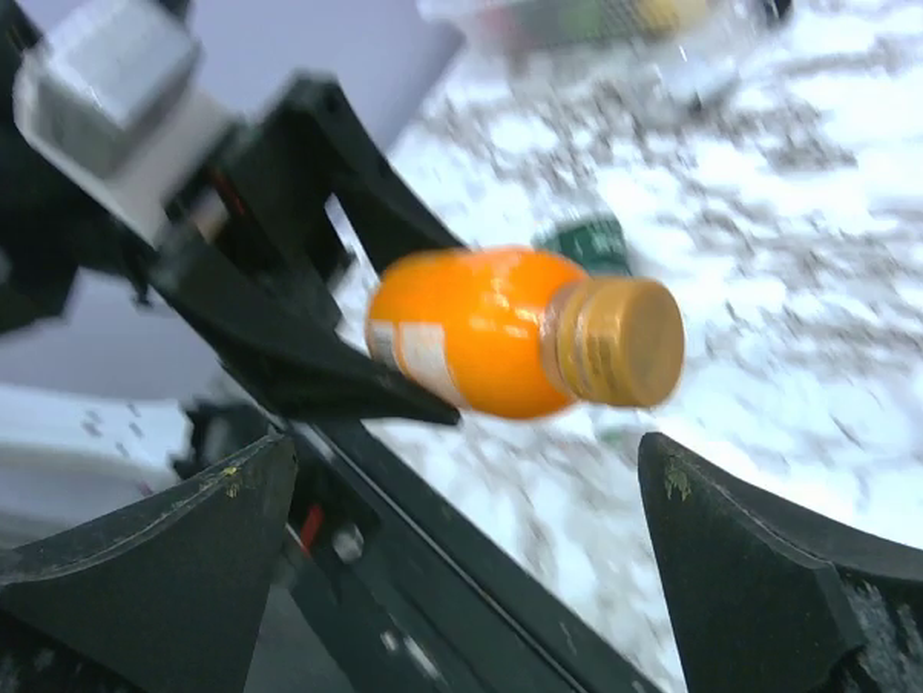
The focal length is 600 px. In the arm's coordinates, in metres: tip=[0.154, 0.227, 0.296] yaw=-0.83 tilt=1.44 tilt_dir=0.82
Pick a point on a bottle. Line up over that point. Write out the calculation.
Bottle: at (506, 330)
Spot straight below the gripper: (737, 611)
Offset right in the picture ≈ 0.000 m
Offset up in the picture ≈ 0.049 m
Picture right, in the arm's axes = (cos(yaw), sin(yaw)) = (cos(-0.83), sin(-0.83)) = (0.675, -0.738)
Picture up, in the arm's axes = (-sin(yaw), cos(yaw)) = (0.738, 0.675)
Move = offset right × picture right + offset up × picture up = 0.000 × (0.675, -0.738) + 0.049 × (0.738, 0.675) = (0.036, 0.033) m
Goal = tip + move = (0.154, 0.227) + (0.036, 0.033) = (0.190, 0.260) m
Distance to move = √(0.036² + 0.033²) = 0.049 m
Already lined up (within 0.02 m)? 0.049 ≥ 0.02, so no
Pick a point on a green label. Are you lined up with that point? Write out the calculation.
Green label: at (595, 244)
Spot straight below the gripper: (737, 611)
Offset right in the picture ≈ -0.036 m
Offset up in the picture ≈ 0.265 m
Picture right, in the arm's axes = (cos(yaw), sin(yaw)) = (cos(-0.83), sin(-0.83)) = (0.675, -0.738)
Picture up, in the arm's axes = (-sin(yaw), cos(yaw)) = (0.738, 0.675)
Move = offset right × picture right + offset up × picture up = -0.036 × (0.675, -0.738) + 0.265 × (0.738, 0.675) = (0.171, 0.205) m
Goal = tip + move = (0.154, 0.227) + (0.171, 0.205) = (0.325, 0.432) m
Distance to move = √(0.171² + 0.205²) = 0.267 m
Lined up (within 0.02 m)? 0.267 ≥ 0.02, so no
